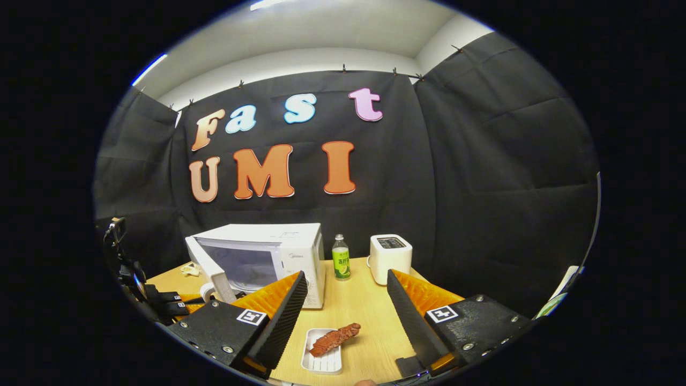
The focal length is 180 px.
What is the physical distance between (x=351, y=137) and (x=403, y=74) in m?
0.773

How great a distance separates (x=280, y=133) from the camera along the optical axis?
82.1 cm

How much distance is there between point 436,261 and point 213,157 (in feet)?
4.999

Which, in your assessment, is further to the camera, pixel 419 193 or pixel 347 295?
pixel 419 193

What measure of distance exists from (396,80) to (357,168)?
0.809 m

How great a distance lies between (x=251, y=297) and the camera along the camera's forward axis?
0.297ft

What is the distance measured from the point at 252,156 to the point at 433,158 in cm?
104.6

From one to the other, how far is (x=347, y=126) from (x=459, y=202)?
0.752m

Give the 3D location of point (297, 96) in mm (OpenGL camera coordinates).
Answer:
(-273, 668, -821)

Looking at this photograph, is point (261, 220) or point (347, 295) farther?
point (261, 220)

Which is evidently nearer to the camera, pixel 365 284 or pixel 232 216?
pixel 365 284

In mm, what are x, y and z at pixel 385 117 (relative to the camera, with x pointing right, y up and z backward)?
(240, 522, -876)

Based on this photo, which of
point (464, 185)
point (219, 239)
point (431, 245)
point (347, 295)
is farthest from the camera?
point (431, 245)

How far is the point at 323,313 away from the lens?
0.373 meters

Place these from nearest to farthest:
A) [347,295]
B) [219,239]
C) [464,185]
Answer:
[219,239] → [347,295] → [464,185]

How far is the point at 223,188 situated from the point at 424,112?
137.0 centimetres

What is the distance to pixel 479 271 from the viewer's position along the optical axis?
22.33 inches

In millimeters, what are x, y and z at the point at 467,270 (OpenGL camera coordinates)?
(637, -431, -644)

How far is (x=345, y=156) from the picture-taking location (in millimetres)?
854

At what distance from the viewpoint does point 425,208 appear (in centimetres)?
88.8

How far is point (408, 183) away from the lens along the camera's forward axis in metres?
0.879

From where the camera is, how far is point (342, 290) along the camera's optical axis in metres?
0.511

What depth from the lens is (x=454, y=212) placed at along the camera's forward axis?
2.556ft
